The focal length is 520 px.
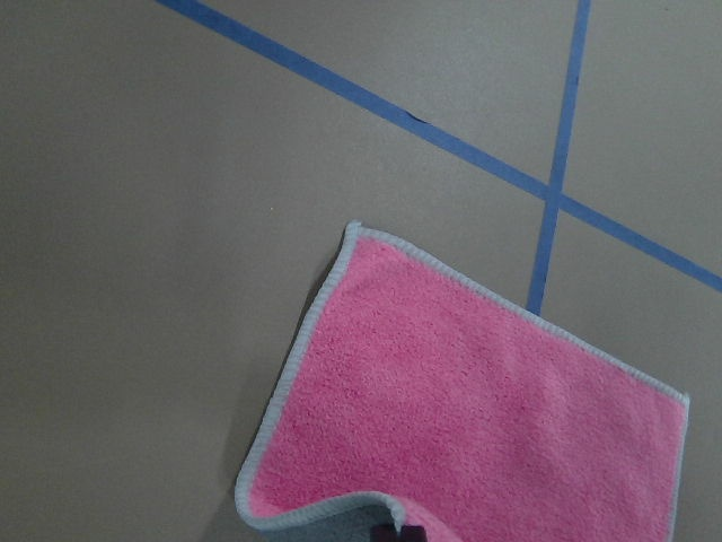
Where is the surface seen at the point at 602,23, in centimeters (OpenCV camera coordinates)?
(16.2, -16.7, 34.8)

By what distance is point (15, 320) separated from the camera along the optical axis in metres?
0.20

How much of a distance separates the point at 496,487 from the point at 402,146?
0.18m

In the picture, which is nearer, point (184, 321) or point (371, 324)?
point (184, 321)

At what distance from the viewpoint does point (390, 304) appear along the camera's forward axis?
252mm

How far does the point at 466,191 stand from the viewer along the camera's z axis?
28.3 cm

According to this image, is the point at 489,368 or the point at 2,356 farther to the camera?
the point at 489,368

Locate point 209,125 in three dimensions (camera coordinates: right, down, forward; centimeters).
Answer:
(-6.8, -6.6, 23.5)

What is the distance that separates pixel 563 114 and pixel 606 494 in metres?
0.22

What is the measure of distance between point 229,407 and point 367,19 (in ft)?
0.68

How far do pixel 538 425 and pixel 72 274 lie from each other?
0.23 metres

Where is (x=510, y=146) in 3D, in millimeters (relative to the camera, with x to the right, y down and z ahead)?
(86, -73, 300)

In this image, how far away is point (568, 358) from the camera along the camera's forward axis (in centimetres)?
28.7

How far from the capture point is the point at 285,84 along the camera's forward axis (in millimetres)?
252

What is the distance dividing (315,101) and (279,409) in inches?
5.78

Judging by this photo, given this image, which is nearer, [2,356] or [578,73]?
[2,356]

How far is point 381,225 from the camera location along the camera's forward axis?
0.26 meters

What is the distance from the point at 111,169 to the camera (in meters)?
0.22

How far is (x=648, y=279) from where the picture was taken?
0.33 meters

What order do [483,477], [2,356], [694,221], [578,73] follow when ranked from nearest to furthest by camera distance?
[2,356], [483,477], [578,73], [694,221]

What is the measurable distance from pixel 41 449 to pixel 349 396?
122 millimetres

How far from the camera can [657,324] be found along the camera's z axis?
0.33 metres

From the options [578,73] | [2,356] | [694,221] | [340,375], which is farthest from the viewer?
[694,221]
